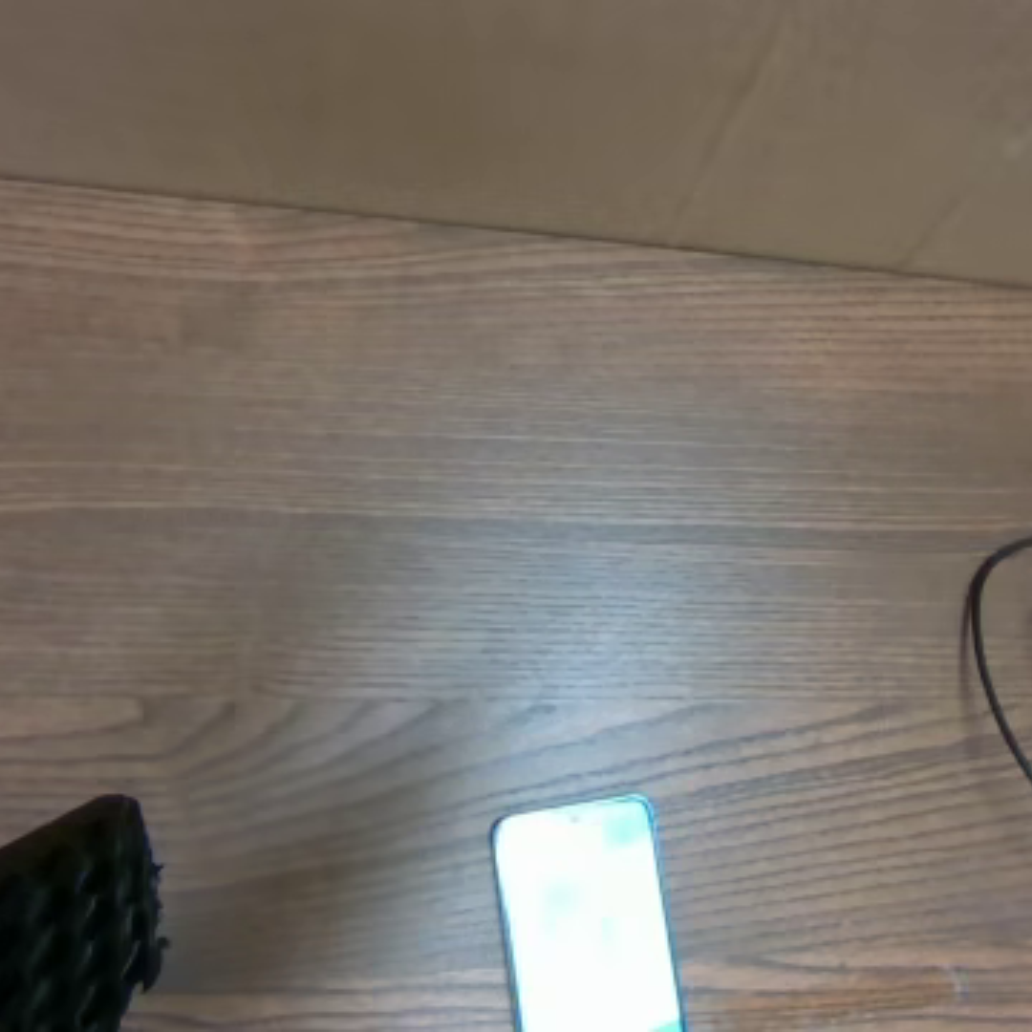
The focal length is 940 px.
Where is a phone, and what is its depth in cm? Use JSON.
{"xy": [591, 964], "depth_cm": 42.2}
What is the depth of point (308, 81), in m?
0.407
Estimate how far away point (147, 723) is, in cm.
41.4
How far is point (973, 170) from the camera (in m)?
0.475
